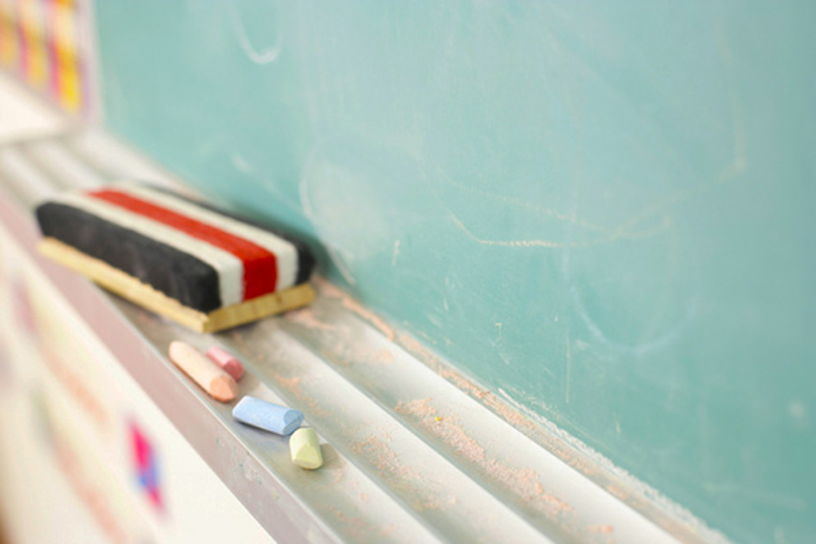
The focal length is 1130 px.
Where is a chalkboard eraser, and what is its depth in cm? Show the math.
Location: (176, 256)
Edge pixels: (37, 218), (312, 291)
Apparent span = √((312 − 37)² + (291 − 218)²) = 285 px
Actual span ≈ 10.6 cm
Distance = focal length × actual span / apparent span = 1130 × 10.6 / 285 = 42.0 cm
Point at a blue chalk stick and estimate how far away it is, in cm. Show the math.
Location: (267, 415)
Edge pixels: (233, 408), (302, 422)
Apparent span = √((302 − 233)² + (422 − 408)²) = 70 px
Actual span ≈ 2.3 cm
Distance = focal length × actual span / apparent span = 1130 × 2.3 / 70 = 37.1 cm
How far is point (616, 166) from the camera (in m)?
0.321
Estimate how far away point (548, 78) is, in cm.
33.1
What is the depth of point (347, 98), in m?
0.397
